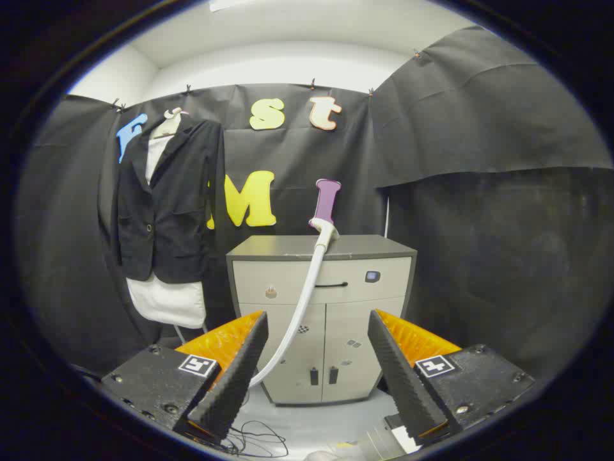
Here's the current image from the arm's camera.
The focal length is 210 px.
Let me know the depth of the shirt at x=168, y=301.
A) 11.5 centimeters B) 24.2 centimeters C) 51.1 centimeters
C)
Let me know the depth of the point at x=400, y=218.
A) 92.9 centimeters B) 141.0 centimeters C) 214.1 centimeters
A)
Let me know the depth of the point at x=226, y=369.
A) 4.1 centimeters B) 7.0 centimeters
B)
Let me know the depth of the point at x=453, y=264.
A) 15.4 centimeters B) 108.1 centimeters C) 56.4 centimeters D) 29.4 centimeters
C)
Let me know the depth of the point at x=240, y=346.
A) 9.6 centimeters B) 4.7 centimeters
A)
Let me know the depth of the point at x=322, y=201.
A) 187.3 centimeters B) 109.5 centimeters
B)
